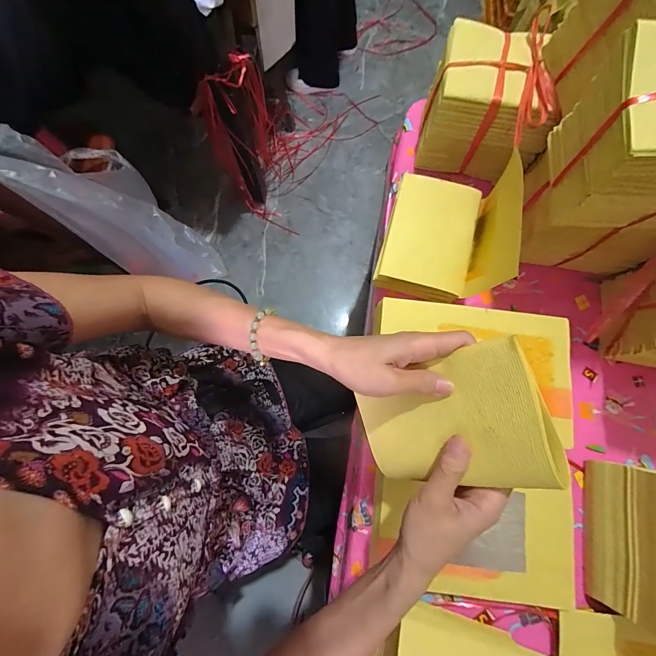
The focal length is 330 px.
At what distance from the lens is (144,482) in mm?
255

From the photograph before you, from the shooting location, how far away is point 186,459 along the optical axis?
1.041 ft

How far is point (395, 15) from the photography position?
147.7 cm

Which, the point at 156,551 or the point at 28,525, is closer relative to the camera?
the point at 28,525

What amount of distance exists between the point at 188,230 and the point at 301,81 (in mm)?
1039

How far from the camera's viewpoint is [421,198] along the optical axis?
474 mm

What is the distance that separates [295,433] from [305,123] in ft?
4.36

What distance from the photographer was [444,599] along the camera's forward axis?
16.05 inches

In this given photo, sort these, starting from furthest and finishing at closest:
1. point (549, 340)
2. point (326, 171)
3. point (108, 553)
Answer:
point (326, 171)
point (549, 340)
point (108, 553)

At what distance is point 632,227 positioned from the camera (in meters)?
0.38

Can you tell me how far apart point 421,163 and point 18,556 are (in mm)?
604

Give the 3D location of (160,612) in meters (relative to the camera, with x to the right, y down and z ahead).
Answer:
(-0.119, 0.201, 0.232)

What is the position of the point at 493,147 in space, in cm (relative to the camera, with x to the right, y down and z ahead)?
(23.5, -25.5, 46.5)

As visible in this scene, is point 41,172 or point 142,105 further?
point 142,105

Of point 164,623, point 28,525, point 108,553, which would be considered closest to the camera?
point 28,525

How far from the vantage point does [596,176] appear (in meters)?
0.31

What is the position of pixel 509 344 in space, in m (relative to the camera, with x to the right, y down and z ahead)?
(0.134, 0.012, 0.243)

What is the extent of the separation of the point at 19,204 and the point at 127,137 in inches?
29.39

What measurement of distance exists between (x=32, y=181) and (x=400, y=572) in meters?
0.77

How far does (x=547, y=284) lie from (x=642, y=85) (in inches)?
10.84

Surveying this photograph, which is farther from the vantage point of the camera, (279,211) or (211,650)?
(279,211)

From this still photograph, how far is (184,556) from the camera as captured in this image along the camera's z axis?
0.906ft

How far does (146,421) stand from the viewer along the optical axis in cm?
28.8
